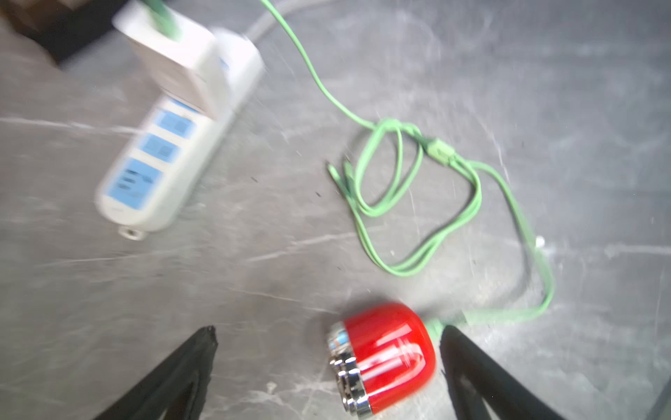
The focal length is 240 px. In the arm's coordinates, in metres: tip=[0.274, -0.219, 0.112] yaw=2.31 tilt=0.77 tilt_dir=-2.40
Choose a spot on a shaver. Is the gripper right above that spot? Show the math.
Shaver: at (384, 355)
Going straight down, the gripper lands at: (329, 311)
Gap right in the picture ≈ 0.034 m
Gap up in the picture ≈ -0.020 m
Picture right, in the arm's axes = (cos(yaw), sin(yaw)) = (cos(2.31), sin(2.31)) = (-0.674, 0.739)
Picture up, in the arm's axes = (-sin(yaw), cos(yaw)) = (-0.739, -0.674)
Move = gap right × picture right + gap up × picture up = 0.034 × (-0.674, 0.739) + (-0.020) × (-0.739, -0.674) = (-0.008, 0.039) m
Goal = tip + move = (0.274, -0.219) + (-0.008, 0.039) = (0.266, -0.180) m
Length of the move = √((-0.008)² + 0.039²) = 0.040 m
Lined up (within 0.02 m)? 0.040 ≥ 0.02, so no
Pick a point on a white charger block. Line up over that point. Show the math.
White charger block: at (174, 54)
Going straight down, the gripper lands at: (329, 311)
Gap right in the picture ≈ -0.102 m
Gap up in the picture ≈ 0.157 m
Picture right, in the arm's axes = (cos(yaw), sin(yaw)) = (cos(2.31), sin(2.31)) = (-0.674, 0.739)
Picture up, in the arm's axes = (-sin(yaw), cos(yaw)) = (-0.739, -0.674)
Move = gap right × picture right + gap up × picture up = -0.102 × (-0.674, 0.739) + 0.157 × (-0.739, -0.674) = (-0.047, -0.181) m
Goal = tip + move = (0.274, -0.219) + (-0.047, -0.181) = (0.227, -0.400) m
Length of the move = √((-0.047)² + (-0.181)²) = 0.187 m
Already lined up (within 0.02 m)? 0.187 ≥ 0.02, so no
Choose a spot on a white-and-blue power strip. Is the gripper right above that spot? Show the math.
White-and-blue power strip: at (156, 156)
Going straight down, the gripper lands at: (329, 311)
Gap right in the picture ≈ -0.146 m
Gap up in the picture ≈ 0.116 m
Picture right, in the arm's axes = (cos(yaw), sin(yaw)) = (cos(2.31), sin(2.31)) = (-0.674, 0.739)
Picture up, in the arm's axes = (-sin(yaw), cos(yaw)) = (-0.739, -0.674)
Move = gap right × picture right + gap up × picture up = -0.146 × (-0.674, 0.739) + 0.116 × (-0.739, -0.674) = (0.013, -0.186) m
Goal = tip + move = (0.274, -0.219) + (0.013, -0.186) = (0.287, -0.405) m
Length of the move = √(0.013² + (-0.186)²) = 0.186 m
Lined up (within 0.02 m)? 0.186 ≥ 0.02, so no
